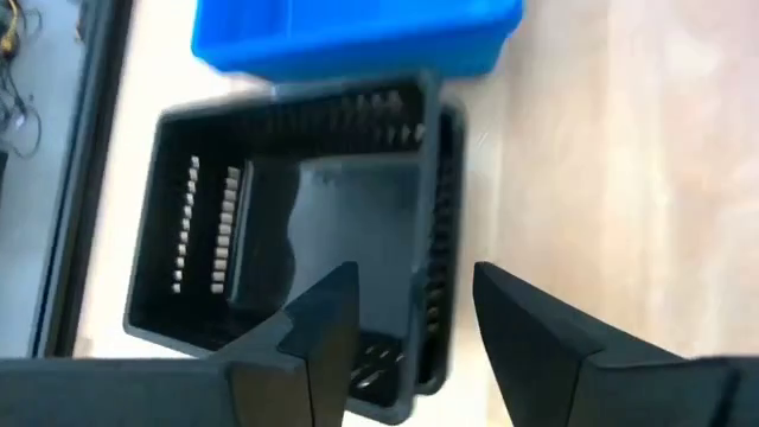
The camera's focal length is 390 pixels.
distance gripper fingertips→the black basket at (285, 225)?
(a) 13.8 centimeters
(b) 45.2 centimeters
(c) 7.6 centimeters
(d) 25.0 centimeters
(a) 13.8 centimeters
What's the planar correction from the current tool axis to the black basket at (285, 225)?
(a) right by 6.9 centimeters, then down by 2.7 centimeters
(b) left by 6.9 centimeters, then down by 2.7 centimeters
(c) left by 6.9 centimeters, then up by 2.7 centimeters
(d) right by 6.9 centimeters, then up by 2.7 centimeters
(b) left by 6.9 centimeters, then down by 2.7 centimeters
